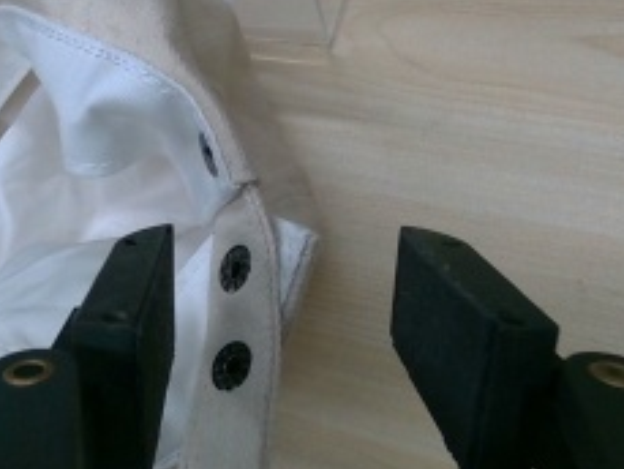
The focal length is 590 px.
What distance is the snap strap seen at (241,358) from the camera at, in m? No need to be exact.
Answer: Approximately 0.11 m
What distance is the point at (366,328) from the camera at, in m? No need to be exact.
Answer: Approximately 0.20 m
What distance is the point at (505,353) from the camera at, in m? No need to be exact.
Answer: Approximately 0.07 m
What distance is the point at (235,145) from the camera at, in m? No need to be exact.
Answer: Approximately 0.11 m
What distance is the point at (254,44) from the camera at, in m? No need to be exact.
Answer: Approximately 0.25 m
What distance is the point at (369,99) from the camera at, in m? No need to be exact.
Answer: Approximately 0.23 m
